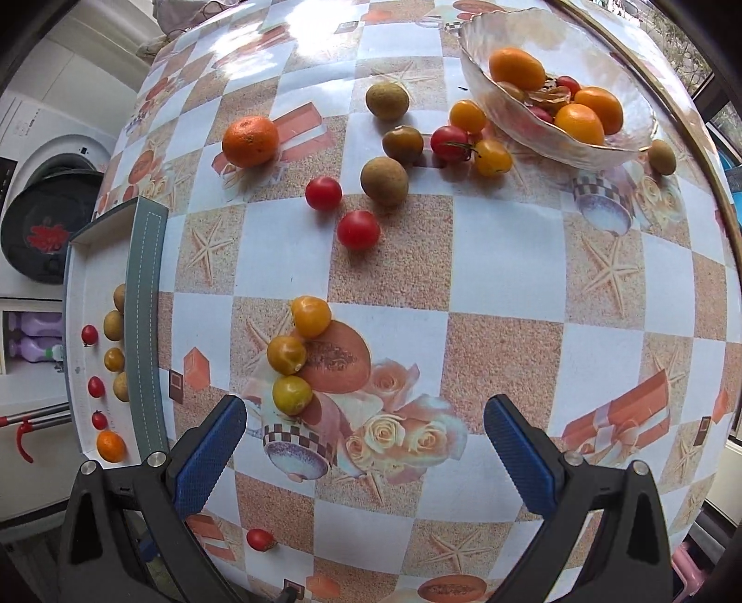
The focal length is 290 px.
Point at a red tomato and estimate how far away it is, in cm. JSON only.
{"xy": [359, 231], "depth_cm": 13.6}
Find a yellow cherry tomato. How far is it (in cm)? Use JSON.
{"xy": [310, 312], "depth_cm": 14.0}
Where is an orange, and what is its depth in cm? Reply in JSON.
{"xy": [251, 139], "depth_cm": 14.1}
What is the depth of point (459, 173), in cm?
14.0
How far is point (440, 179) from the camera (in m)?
0.143
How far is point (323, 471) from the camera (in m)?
0.157
